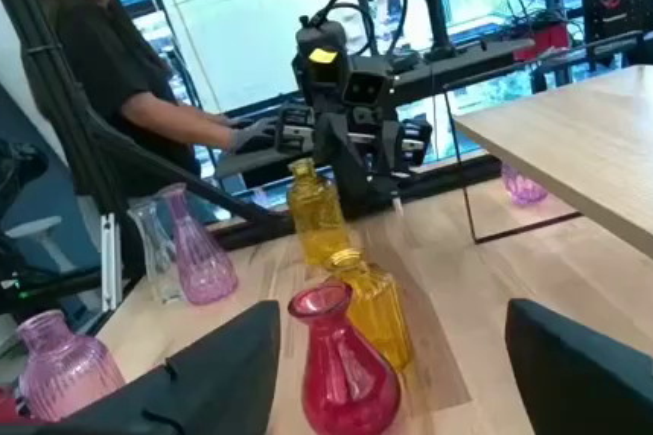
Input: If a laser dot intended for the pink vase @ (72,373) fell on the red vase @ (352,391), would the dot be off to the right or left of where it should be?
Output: right
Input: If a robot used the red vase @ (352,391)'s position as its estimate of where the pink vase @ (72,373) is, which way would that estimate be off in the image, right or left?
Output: right
